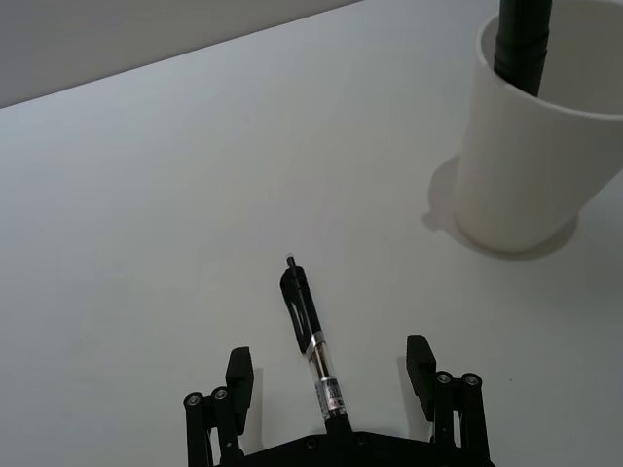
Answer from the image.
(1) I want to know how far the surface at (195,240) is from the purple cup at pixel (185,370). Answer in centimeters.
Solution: This photo doesn't show any purple cup.
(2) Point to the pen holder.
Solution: (531,146)
